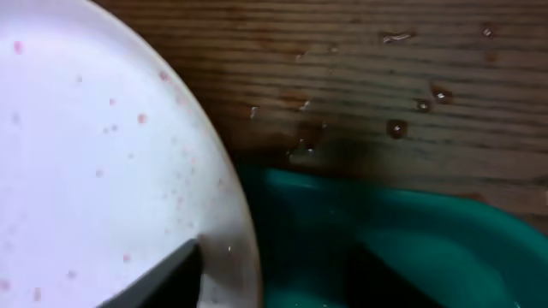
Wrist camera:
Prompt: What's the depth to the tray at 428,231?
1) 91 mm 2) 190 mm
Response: 1) 91 mm

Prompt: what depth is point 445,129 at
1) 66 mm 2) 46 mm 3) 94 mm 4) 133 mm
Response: 3) 94 mm

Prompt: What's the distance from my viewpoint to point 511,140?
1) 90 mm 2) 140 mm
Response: 1) 90 mm

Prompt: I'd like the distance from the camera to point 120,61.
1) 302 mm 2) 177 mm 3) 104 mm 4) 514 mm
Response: 3) 104 mm

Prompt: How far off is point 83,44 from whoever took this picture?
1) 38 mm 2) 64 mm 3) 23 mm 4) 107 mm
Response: 4) 107 mm

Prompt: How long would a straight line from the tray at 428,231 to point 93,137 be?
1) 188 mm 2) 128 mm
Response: 2) 128 mm

